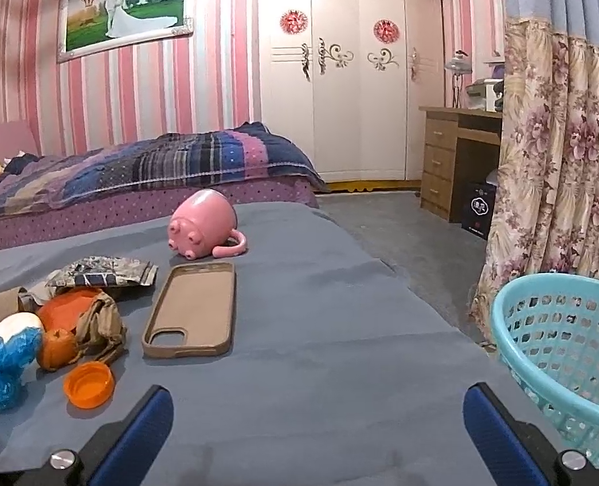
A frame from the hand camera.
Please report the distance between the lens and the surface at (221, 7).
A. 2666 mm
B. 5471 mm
A.
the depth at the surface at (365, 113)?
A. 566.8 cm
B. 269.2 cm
B.
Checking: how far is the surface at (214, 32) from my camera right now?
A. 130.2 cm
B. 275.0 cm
B.
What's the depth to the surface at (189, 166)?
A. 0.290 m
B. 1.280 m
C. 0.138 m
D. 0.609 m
B.
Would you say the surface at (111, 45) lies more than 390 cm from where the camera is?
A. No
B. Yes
A.
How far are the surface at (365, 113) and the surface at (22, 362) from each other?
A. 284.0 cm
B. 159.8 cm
A.
